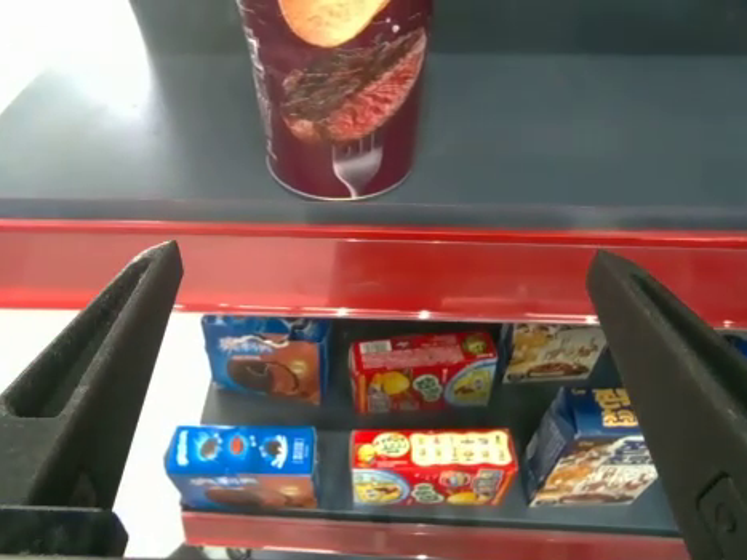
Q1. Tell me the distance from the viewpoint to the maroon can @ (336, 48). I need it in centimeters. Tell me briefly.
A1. The distance from the camera to the maroon can @ (336, 48) is 15.3 centimeters.

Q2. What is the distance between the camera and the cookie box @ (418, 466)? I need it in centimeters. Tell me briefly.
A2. The distance from the camera to the cookie box @ (418, 466) is 42.4 centimeters.

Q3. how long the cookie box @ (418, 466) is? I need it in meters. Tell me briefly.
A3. From one end to the other, the cookie box @ (418, 466) is roughly 0.133 meters.

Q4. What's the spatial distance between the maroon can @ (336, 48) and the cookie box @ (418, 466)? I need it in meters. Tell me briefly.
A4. The cookie box @ (418, 466) lies at a distance from the maroon can @ (336, 48) of about 0.349 meters.

